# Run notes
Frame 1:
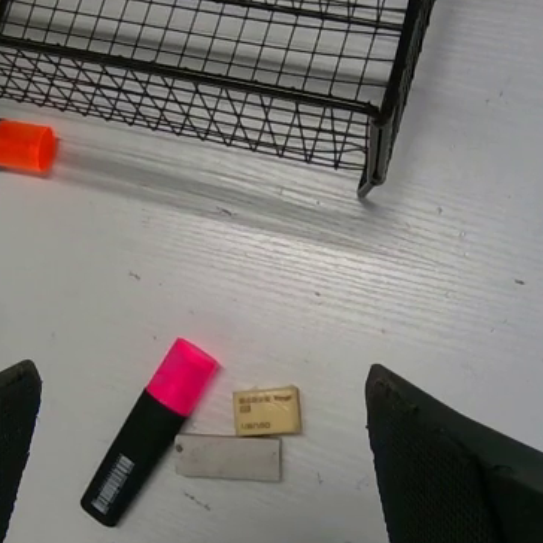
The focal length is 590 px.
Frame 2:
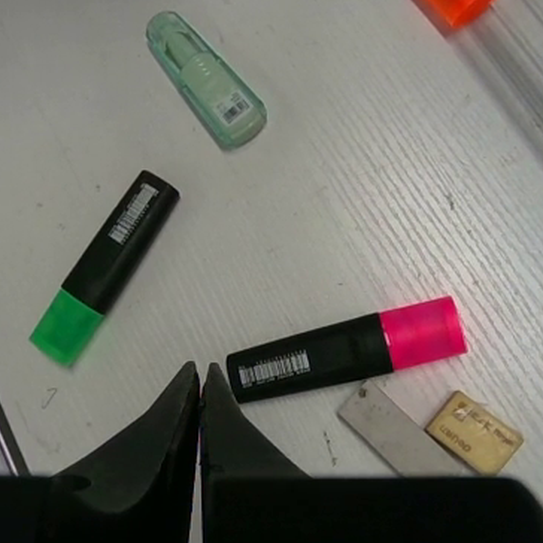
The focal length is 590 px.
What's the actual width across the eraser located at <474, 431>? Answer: 2.2 cm
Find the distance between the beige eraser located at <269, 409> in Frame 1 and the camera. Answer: 29.1 cm
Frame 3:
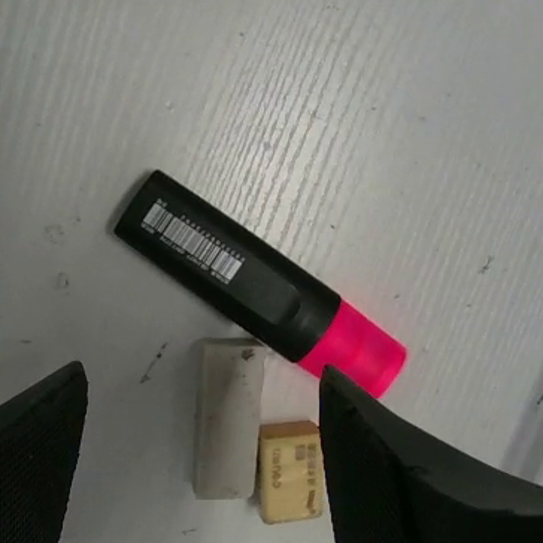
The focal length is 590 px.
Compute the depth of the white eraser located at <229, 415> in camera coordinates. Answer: 19.6 cm
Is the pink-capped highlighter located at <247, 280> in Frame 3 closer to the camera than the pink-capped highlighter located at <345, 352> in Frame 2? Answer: Yep
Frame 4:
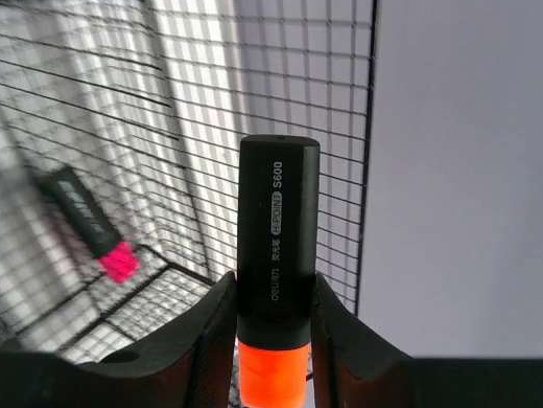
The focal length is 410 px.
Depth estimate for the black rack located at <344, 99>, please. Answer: 40.1 cm
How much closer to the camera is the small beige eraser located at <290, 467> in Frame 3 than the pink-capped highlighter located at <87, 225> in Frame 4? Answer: 9.1 cm
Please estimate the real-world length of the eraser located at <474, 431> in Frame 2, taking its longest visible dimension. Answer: 3.3 cm
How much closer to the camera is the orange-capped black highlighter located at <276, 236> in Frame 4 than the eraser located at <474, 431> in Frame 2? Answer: 11.4 cm
